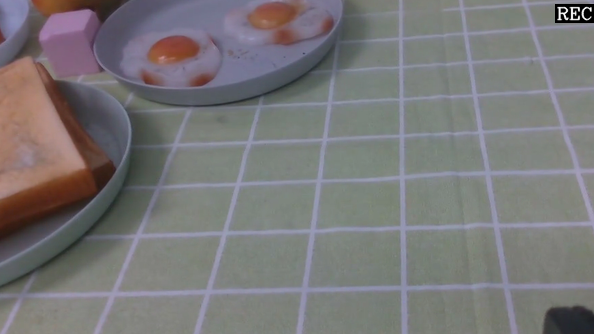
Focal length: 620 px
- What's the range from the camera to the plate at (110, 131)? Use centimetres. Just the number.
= 41.9
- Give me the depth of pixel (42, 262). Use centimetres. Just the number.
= 33.7
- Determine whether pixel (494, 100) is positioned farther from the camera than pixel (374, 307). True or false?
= True.
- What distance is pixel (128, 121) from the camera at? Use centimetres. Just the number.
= 40.0
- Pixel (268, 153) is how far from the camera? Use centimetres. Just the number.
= 39.3
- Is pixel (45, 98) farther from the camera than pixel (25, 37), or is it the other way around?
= pixel (25, 37)
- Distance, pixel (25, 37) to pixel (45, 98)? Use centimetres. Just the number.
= 19.6
